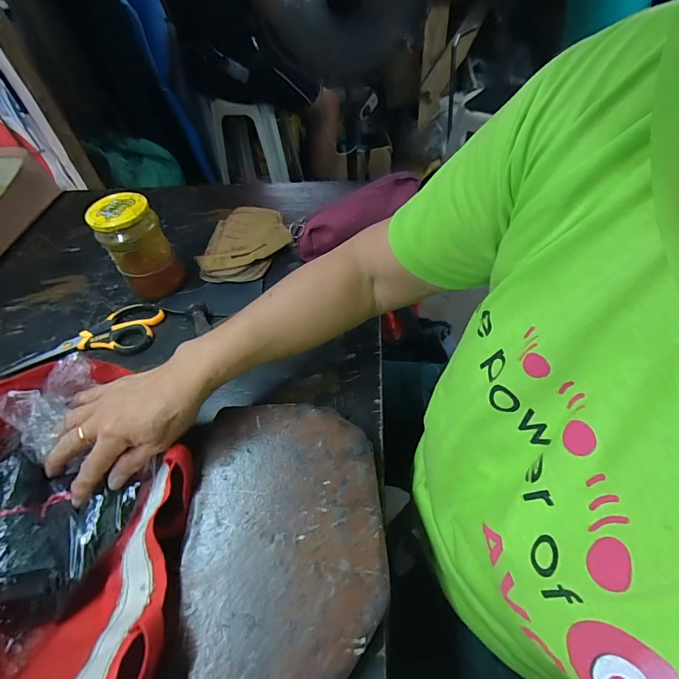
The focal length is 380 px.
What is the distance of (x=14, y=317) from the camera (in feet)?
1.825

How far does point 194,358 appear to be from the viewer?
0.356 metres

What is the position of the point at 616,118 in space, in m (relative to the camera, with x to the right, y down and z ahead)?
(0.130, -0.104, 0.180)

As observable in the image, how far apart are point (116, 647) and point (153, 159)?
1910 millimetres

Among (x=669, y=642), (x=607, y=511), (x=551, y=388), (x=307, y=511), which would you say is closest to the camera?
(x=669, y=642)

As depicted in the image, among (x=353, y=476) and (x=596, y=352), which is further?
(x=353, y=476)

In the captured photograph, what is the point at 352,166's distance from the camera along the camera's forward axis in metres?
1.678

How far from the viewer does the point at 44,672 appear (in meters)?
0.272

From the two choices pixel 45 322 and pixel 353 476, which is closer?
pixel 353 476

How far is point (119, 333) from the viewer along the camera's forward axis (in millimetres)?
506

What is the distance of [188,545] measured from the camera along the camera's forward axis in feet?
1.089

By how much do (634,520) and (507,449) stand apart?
3.55 inches

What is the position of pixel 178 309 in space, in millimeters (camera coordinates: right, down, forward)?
(-223, -41, 531)

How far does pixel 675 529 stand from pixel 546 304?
0.117 m

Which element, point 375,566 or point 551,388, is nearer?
point 551,388

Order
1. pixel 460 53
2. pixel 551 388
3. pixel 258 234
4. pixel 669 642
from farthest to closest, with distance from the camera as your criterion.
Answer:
pixel 460 53
pixel 258 234
pixel 551 388
pixel 669 642

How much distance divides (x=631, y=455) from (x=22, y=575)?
0.418 metres

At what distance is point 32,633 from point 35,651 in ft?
0.052

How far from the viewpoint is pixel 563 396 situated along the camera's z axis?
0.220 meters

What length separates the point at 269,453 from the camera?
37.8 cm

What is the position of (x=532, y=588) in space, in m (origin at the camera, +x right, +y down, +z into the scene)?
(0.105, 0.136, 0.209)

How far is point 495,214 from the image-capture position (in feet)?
0.827

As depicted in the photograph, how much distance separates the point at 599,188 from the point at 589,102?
0.136 ft
